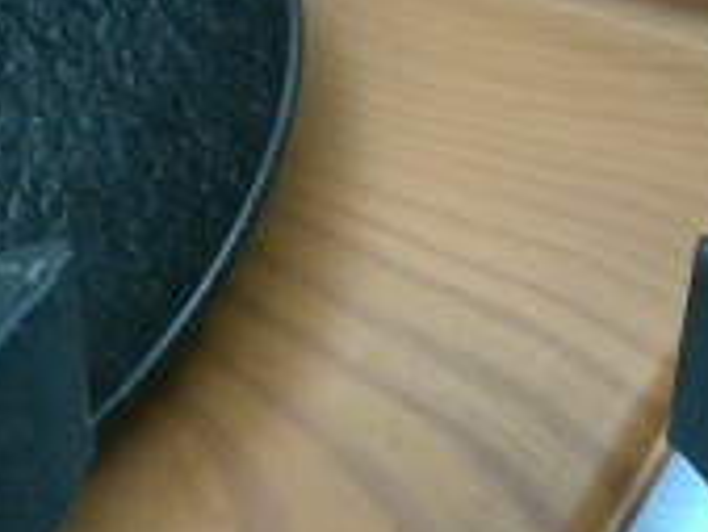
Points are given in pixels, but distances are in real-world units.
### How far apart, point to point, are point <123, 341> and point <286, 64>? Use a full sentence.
In the real scene, point <123, 341> and point <286, 64> are separated by 5.9 cm, point to point.

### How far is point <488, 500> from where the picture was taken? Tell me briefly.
Point <488, 500> lies at roughly 14.3 cm from the camera.

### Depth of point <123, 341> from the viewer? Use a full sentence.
The estimated depth of point <123, 341> from the camera is 15.9 cm.

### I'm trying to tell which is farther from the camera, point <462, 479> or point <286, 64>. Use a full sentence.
Checking point <462, 479> against point <286, 64>, the farther from the camera turns out to be point <286, 64>.

